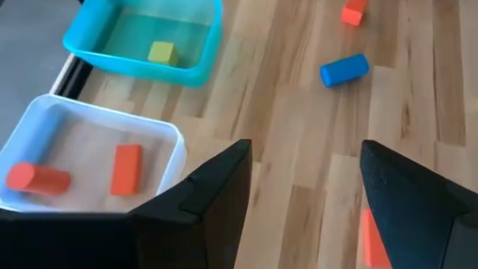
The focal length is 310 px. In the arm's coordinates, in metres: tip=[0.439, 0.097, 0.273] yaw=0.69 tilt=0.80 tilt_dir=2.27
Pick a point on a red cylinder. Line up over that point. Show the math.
Red cylinder: pixel (38, 179)
Going straight down, the gripper lands at: (296, 220)
Gap right in the image ≈ -0.282 m
Gap up in the image ≈ 0.038 m
Image right, in the arm's axes = (cos(yaw), sin(yaw)) = (cos(0.69), sin(0.69)) = (0.771, 0.637)
Image up, in the arm's axes = (-sin(yaw), cos(yaw)) = (-0.637, 0.771)
Move = gap right × image right + gap up × image up = -0.282 × (0.771, 0.637) + 0.038 × (-0.637, 0.771) = (-0.242, -0.150) m
Target = tip + move = (0.439, 0.097) + (-0.242, -0.150) = (0.197, -0.053) m
Length of the move = √((-0.242)² + (-0.150)²) = 0.285 m
Lined up before the move (within 0.02 m)? 0.285 ≥ 0.02, so no
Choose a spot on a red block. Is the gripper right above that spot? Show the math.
Red block: pixel (125, 168)
Going straight down, the gripper lands at: (296, 220)
Gap right in the image ≈ -0.207 m
Gap up in the image ≈ 0.058 m
Image right, in the arm's axes = (cos(yaw), sin(yaw)) = (cos(0.69), sin(0.69)) = (0.771, 0.637)
Image up, in the arm's axes = (-sin(yaw), cos(yaw)) = (-0.637, 0.771)
Move = gap right × image right + gap up × image up = -0.207 × (0.771, 0.637) + 0.058 × (-0.637, 0.771) = (-0.197, -0.087) m
Target = tip + move = (0.439, 0.097) + (-0.197, -0.087) = (0.242, 0.010) m
Length of the move = √((-0.197)² + (-0.087)²) = 0.215 m
Lined up (within 0.02 m)? 0.215 ≥ 0.02, so no
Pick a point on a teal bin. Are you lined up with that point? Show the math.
Teal bin: pixel (202, 7)
Going straight down, the gripper lands at: (296, 220)
Gap right in the image ≈ -0.132 m
Gap up in the image ≈ 0.289 m
Image right, in the arm's axes = (cos(yaw), sin(yaw)) = (cos(0.69), sin(0.69)) = (0.771, 0.637)
Image up, in the arm's axes = (-sin(yaw), cos(yaw)) = (-0.637, 0.771)
Move = gap right × image right + gap up × image up = -0.132 × (0.771, 0.637) + 0.289 × (-0.637, 0.771) = (-0.286, 0.139) m
Target = tip + move = (0.439, 0.097) + (-0.286, 0.139) = (0.153, 0.236) m
Length of the move = √((-0.286)² + 0.139²) = 0.318 m
Lined up (within 0.02 m)? 0.318 ≥ 0.02, so no
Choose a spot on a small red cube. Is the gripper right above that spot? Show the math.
Small red cube: pixel (355, 9)
Going straight down, the gripper lands at: (296, 220)
Gap right in the image ≈ 0.094 m
Gap up in the image ≈ 0.291 m
Image right, in the arm's axes = (cos(yaw), sin(yaw)) = (cos(0.69), sin(0.69)) = (0.771, 0.637)
Image up, in the arm's axes = (-sin(yaw), cos(yaw)) = (-0.637, 0.771)
Move = gap right × image right + gap up × image up = 0.094 × (0.771, 0.637) + 0.291 × (-0.637, 0.771) = (-0.113, 0.284) m
Target = tip + move = (0.439, 0.097) + (-0.113, 0.284) = (0.326, 0.381) m
Length of the move = √((-0.113)² + 0.284²) = 0.306 m
Lined up (within 0.02 m)? 0.306 ≥ 0.02, so no
